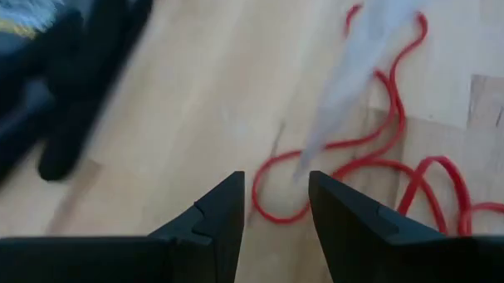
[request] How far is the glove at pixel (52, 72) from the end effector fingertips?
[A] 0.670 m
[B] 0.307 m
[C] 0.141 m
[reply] C
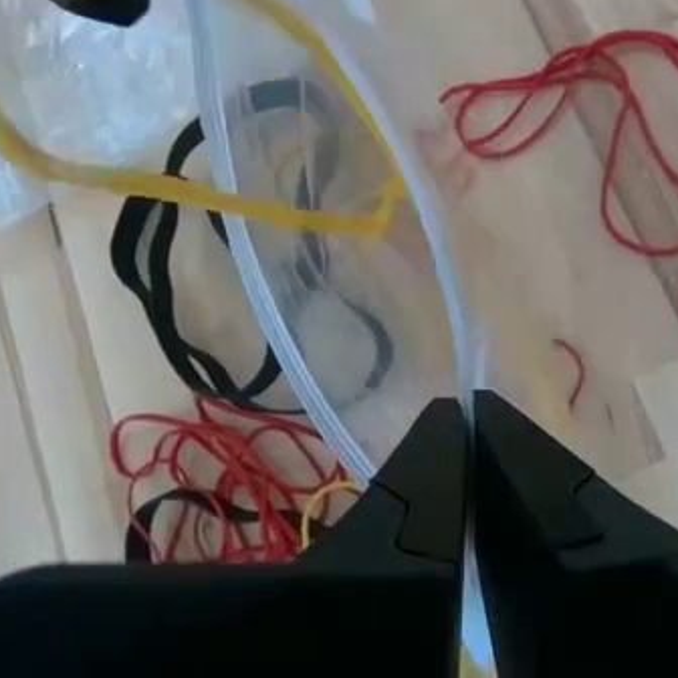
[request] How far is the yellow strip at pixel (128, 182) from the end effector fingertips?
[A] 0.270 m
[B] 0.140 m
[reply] A
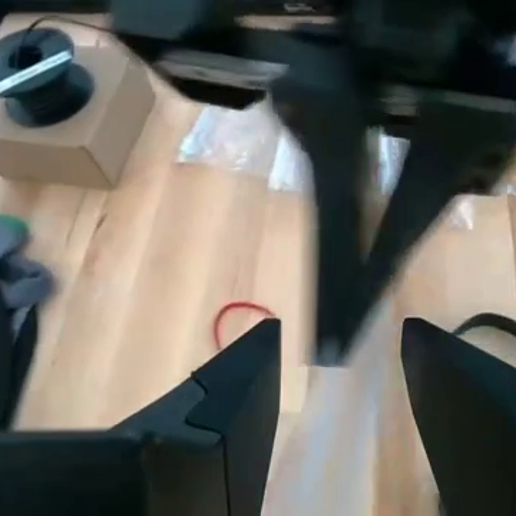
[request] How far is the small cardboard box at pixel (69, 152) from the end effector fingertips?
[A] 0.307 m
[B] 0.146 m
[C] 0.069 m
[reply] A
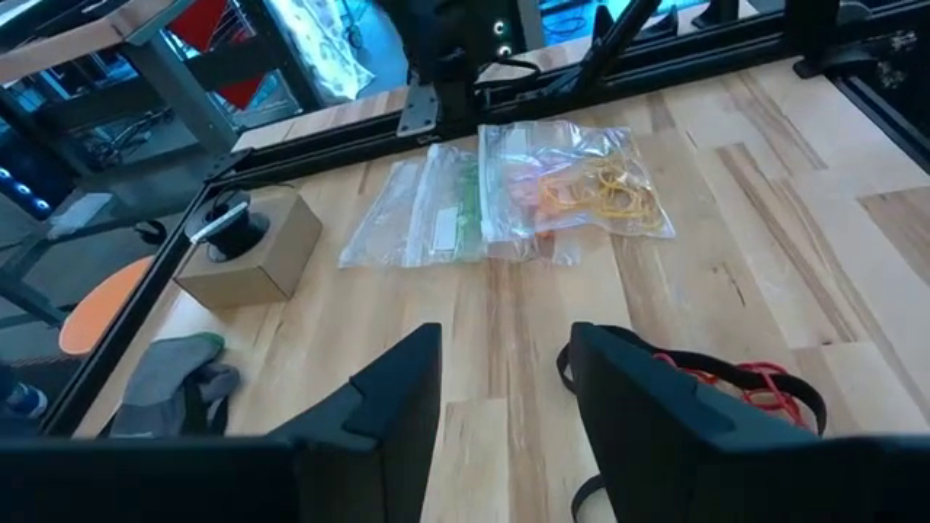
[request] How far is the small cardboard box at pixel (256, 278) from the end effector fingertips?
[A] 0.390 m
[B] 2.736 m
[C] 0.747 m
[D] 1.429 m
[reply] A
